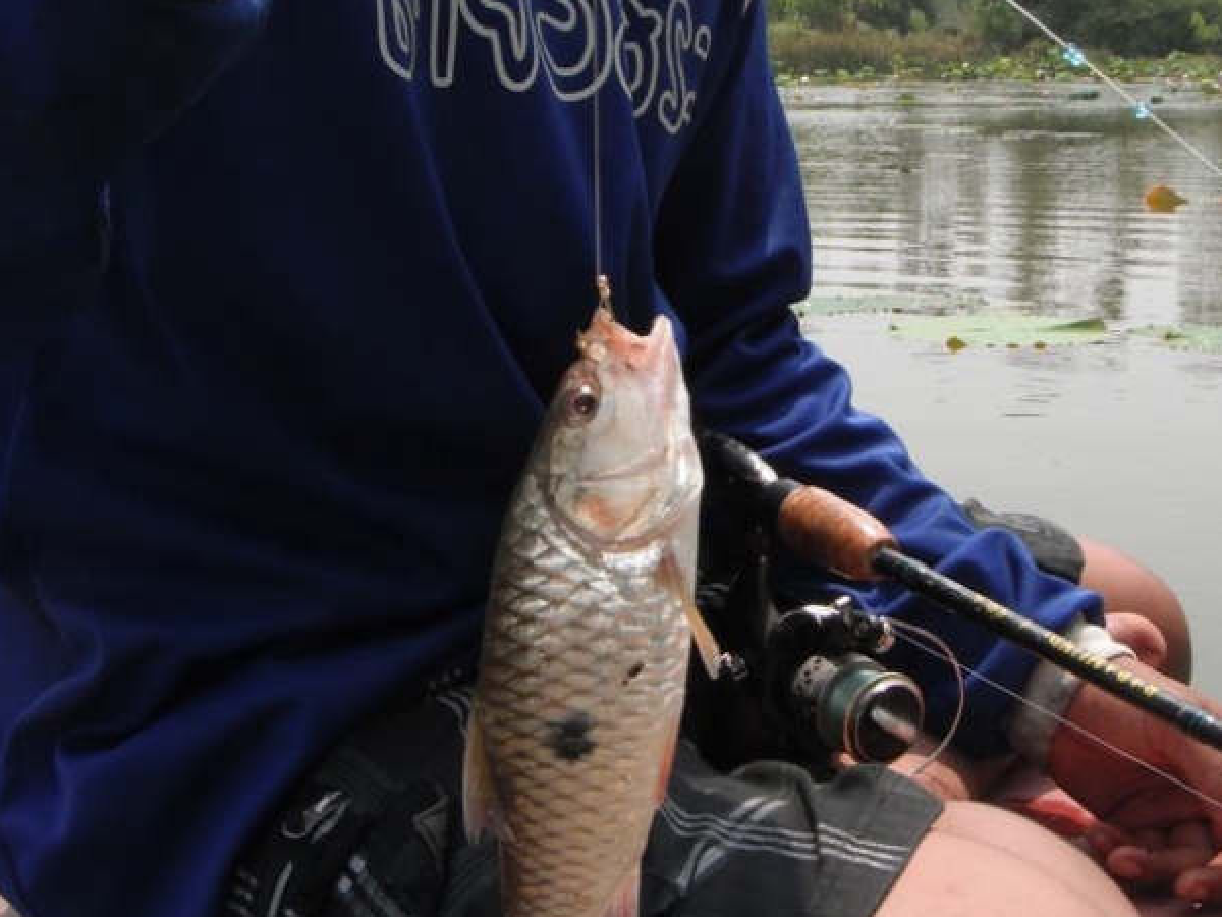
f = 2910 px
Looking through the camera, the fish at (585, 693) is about eighty-one centimetres away.
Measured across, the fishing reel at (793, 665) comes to seven centimetres.
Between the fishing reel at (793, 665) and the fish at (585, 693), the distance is twenty-one centimetres.
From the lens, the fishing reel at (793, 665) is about one hundred centimetres away.
